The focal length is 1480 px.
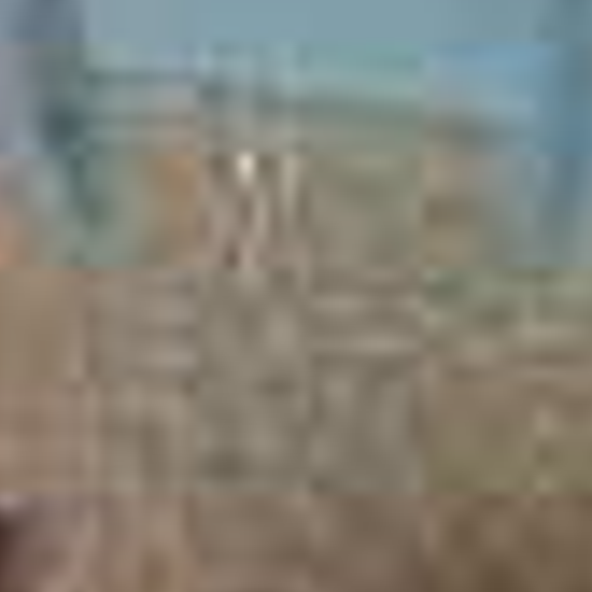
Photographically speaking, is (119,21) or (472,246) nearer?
(472,246)

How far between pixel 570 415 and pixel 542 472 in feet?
0.043

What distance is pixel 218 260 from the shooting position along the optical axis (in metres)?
0.315

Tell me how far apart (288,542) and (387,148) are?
0.095m

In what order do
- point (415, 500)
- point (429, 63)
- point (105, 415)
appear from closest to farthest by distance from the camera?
point (415, 500), point (105, 415), point (429, 63)

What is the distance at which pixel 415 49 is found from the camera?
321mm

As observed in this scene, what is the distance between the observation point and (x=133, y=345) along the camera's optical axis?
305 millimetres

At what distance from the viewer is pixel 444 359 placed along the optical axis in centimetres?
29.2

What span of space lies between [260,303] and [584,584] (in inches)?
3.47

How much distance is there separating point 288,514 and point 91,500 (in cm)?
3.8

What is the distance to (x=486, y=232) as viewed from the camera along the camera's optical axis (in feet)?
1.009

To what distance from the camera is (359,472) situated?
280 millimetres

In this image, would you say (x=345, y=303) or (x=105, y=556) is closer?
(x=105, y=556)

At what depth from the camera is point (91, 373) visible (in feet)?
0.994

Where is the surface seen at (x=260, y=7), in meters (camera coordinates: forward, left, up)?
(0.325, 0.008, 0.064)

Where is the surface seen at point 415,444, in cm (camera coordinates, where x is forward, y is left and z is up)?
(28.2, -2.3, -2.8)

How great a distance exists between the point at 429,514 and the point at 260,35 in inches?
4.68

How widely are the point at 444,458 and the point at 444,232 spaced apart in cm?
5.3

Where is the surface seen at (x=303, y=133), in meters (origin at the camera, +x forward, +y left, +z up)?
(0.332, -0.002, 0.037)

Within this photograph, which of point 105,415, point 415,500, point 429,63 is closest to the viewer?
point 415,500

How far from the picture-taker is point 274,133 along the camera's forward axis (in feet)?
1.093

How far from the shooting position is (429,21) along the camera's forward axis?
0.314 metres

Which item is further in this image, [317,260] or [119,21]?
[119,21]
